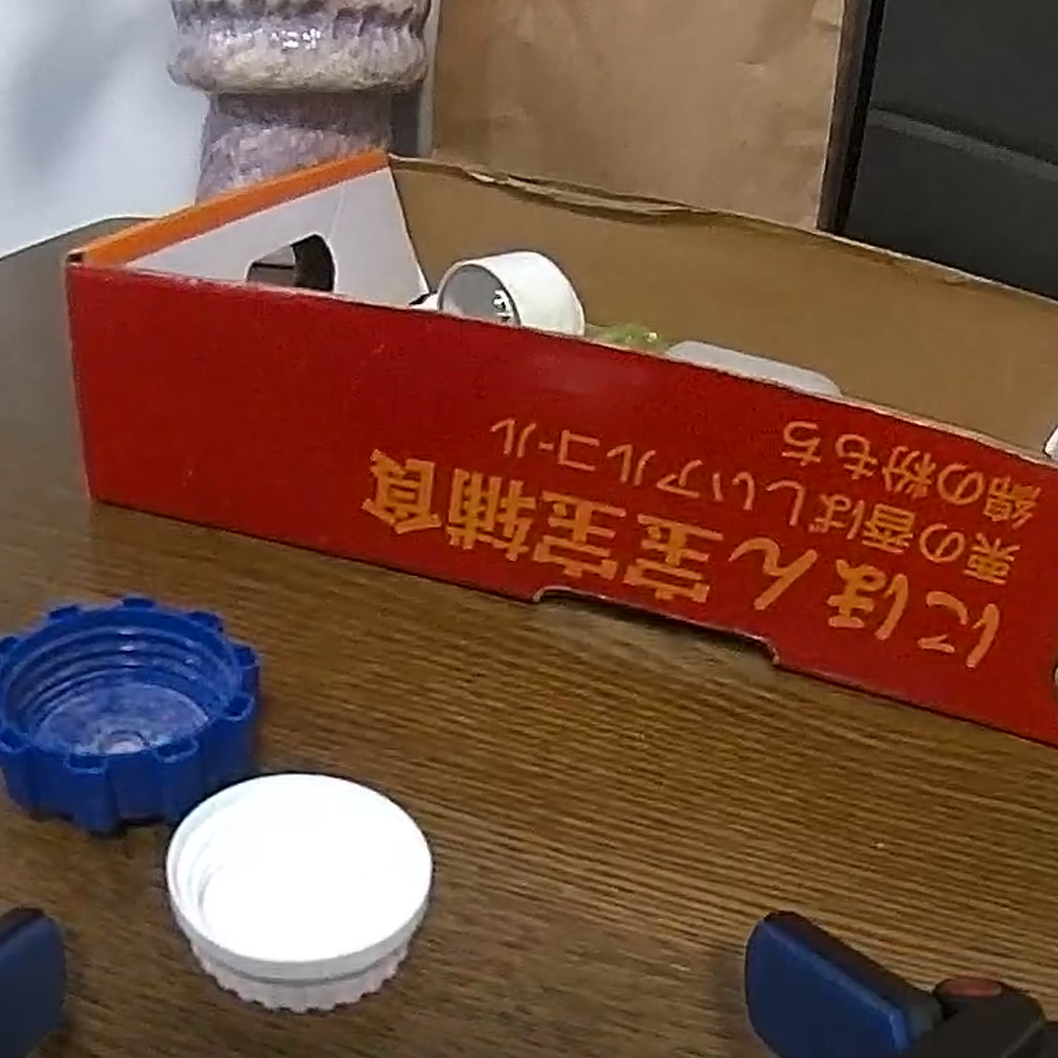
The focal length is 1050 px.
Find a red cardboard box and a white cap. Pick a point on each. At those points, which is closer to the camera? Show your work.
Red cardboard box: at (941, 536), depth ≈ 20.7 cm
White cap: at (300, 878), depth ≈ 15.8 cm
Depths: 15.8 < 20.7
Closer: white cap
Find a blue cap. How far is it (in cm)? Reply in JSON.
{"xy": [120, 713], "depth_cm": 19.3}
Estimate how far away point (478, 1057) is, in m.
0.154
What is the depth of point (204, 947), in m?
0.153
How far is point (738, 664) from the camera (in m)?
0.243
